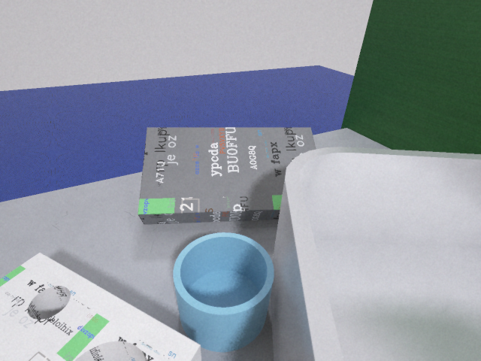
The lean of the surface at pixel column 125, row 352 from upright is 0°.
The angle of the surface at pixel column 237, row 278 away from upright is 90°.
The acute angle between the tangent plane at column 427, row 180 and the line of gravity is 0°.
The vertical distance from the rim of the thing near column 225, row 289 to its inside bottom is 3.5 centimetres.
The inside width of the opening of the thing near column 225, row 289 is 5.4 centimetres.
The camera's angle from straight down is 57°.
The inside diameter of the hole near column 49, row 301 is 2.0 centimetres.
